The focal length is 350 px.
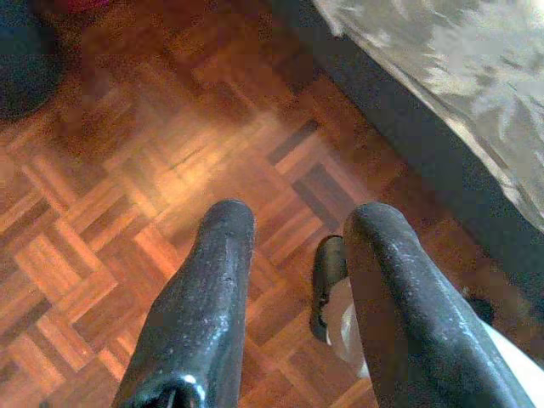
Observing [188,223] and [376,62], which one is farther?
[188,223]

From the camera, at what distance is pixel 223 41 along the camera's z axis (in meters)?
0.68

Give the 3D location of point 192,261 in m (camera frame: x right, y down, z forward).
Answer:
(-0.017, 0.012, 0.072)

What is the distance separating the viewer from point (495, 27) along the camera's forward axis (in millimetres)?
285

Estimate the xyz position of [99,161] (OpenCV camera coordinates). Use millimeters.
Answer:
(-342, -87, 675)

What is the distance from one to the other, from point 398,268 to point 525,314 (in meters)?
0.74

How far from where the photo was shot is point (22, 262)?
2.171ft

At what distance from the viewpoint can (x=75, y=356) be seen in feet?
2.10

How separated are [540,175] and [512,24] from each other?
0.554 ft

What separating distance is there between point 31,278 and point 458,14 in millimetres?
789

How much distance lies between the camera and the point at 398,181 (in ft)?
2.17

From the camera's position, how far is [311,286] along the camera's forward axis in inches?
25.65

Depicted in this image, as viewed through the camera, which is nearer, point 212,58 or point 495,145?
point 495,145

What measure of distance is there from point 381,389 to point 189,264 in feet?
0.16

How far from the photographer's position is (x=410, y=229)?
86 millimetres

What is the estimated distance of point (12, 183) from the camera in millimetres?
677

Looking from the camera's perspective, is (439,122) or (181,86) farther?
(181,86)

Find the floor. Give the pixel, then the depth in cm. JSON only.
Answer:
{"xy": [127, 213], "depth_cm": 66.4}
